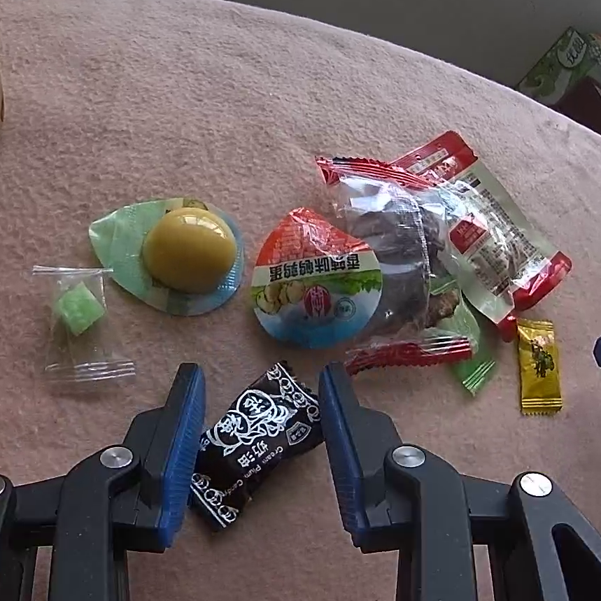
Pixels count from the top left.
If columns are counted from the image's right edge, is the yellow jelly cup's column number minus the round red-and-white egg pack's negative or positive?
positive

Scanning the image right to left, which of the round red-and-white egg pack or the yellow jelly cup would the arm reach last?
the yellow jelly cup

